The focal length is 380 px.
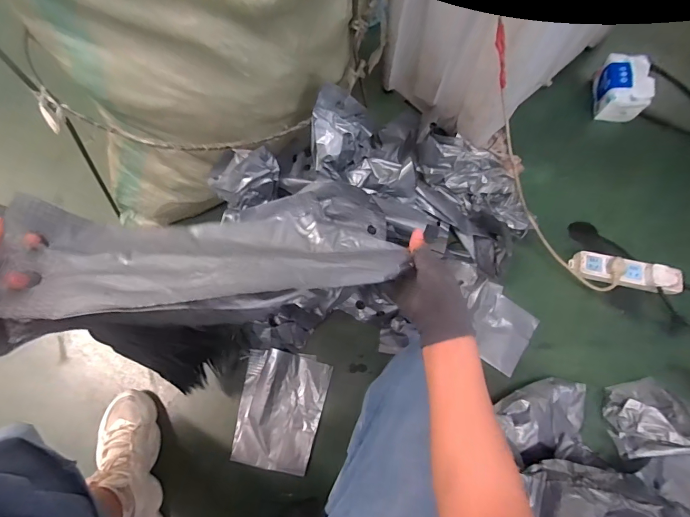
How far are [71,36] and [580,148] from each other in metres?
1.119

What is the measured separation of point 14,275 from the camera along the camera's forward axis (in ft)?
1.033

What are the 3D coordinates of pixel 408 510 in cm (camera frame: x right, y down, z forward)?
(7.5, 29.8, 45.1)

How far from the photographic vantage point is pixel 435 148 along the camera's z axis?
825 mm

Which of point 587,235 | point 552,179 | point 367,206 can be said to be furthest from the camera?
point 552,179

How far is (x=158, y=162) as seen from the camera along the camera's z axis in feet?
2.470

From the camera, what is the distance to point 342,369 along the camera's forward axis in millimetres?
791

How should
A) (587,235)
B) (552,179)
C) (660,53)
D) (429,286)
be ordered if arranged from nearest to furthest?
1. (429,286)
2. (587,235)
3. (552,179)
4. (660,53)

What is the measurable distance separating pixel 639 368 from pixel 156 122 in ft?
3.538

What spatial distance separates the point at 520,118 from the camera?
101.4 cm

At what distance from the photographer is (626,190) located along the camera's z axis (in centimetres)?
97.7

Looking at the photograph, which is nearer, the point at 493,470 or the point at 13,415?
the point at 493,470

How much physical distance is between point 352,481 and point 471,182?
2.068 feet

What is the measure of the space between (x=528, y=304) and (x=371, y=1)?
71.6 cm

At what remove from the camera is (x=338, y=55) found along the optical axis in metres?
0.695

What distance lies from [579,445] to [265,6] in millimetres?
911

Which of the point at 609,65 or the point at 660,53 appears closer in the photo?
the point at 609,65

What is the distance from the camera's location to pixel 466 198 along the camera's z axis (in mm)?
862

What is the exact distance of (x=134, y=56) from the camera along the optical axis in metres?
0.600

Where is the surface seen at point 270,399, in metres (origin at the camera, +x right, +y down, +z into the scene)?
(-0.148, 0.282, 0.762)

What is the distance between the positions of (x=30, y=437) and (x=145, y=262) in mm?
355

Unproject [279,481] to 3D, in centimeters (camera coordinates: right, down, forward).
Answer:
(-12.5, 42.8, 73.0)
